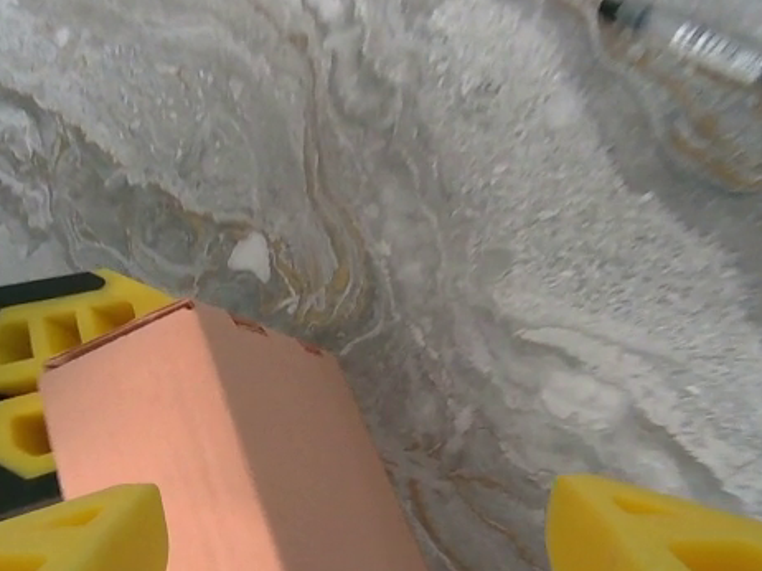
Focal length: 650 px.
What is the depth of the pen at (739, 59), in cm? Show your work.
Real size ≈ 1.2 cm
Endpoints: (732, 78), (746, 41)
Size in pixels = √((746 − 732)² + (78 − 41)²) = 40 px
Distance = focal length × real size ÷ size in pixels = 650 × 1.2 ÷ 40 = 19.5 cm
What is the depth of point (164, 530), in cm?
9.5
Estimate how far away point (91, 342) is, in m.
0.143
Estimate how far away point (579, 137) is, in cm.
20.9
